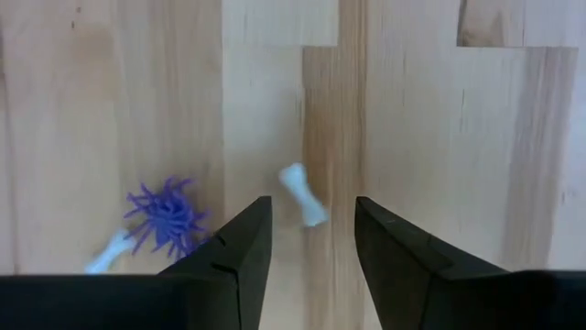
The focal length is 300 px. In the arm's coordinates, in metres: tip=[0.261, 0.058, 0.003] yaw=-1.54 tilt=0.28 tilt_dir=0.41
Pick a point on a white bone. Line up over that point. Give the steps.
White bone: at (291, 175)
Where the gripper would land: (319, 207)
Gap right in the picture ~ -0.012 m
Gap up in the picture ~ 0.012 m
Picture right, in the arm's axes = (cos(yaw), sin(yaw)) = (cos(-1.54), sin(-1.54)) = (0.031, -1.000)
Picture up, in the arm's axes = (-sin(yaw), cos(yaw)) = (1.000, 0.031)
Move = gap right * picture right + gap up * picture up = -0.012 * (0.031, -1.000) + 0.012 * (1.000, 0.031) = (0.012, 0.012) m
New position = tip + move = (0.261, 0.058) + (0.012, 0.012) = (0.273, 0.070) m
Distance to move = sqrt(0.012**2 + 0.012**2) = 0.017 m
Lined up already (within 0.02 m)? 0.017 < 0.02, so yes
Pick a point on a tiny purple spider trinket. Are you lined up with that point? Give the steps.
Tiny purple spider trinket: at (174, 218)
Where the gripper would land: (319, 207)
Gap right in the picture ~ -0.057 m
Gap up in the picture ~ -0.004 m
Picture right, in the arm's axes = (cos(yaw), sin(yaw)) = (cos(-1.54), sin(-1.54)) = (0.031, -1.000)
Picture up, in the arm's axes = (-sin(yaw), cos(yaw)) = (1.000, 0.031)
Move = gap right * picture right + gap up * picture up = -0.057 * (0.031, -1.000) + (-0.004) * (1.000, 0.031) = (-0.006, 0.057) m
New position = tip + move = (0.261, 0.058) + (-0.006, 0.057) = (0.255, 0.115) m
Distance to move = sqrt((-0.006)**2 + 0.057**2) = 0.057 m
Lined up (within 0.02 m)? 0.057 >= 0.02, so no
